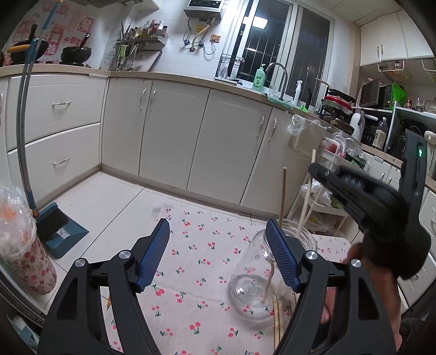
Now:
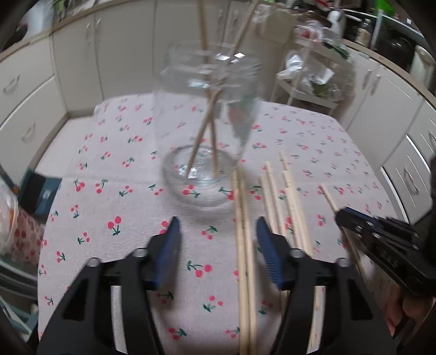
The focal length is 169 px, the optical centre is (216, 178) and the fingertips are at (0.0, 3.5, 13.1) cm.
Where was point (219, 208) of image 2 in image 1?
[265, 320]
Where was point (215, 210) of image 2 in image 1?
[262, 322]
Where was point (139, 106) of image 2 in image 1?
[202, 226]
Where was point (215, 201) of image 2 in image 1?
[263, 316]
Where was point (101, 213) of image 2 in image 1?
[182, 317]
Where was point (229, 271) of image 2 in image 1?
out of view
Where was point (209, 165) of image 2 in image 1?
[259, 292]
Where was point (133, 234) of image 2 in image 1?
[210, 335]
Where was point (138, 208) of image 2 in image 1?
[213, 319]
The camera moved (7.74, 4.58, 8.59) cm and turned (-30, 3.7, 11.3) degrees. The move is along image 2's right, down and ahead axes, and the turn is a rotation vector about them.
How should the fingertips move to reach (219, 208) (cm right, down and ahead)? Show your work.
Match in image 1: (265, 320)
Lens distortion: too large to triangulate
Depth ≈ 15.1 cm
Right of the camera = (x − centre x) × depth / focal length = (219 − 216) × 15.1 / 169 = 0.3 cm
Down from the camera = (y − centre y) × depth / focal length = (208 − 178) × 15.1 / 169 = 2.7 cm
From the fingertips = (right, down, depth) − fingertips = (0.3, 2.7, 15.1) − (0.0, 3.5, 13.1) = (0.3, -0.8, 2.0) cm
Between the fingers? no
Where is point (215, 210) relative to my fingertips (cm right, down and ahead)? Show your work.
Match in image 1: (262, 322)
Lens distortion: too large to triangulate
Depth ≈ 14.8 cm
Right of the camera = (x − centre x) × depth / focal length = (215 − 216) × 14.8 / 169 = -0.1 cm
Down from the camera = (y − centre y) × depth / focal length = (210 − 178) × 14.8 / 169 = 2.8 cm
From the fingertips = (right, down, depth) − fingertips = (-0.1, 2.8, 14.8) − (0.0, 3.5, 13.1) = (-0.1, -0.7, 1.7) cm
Between the fingers? no
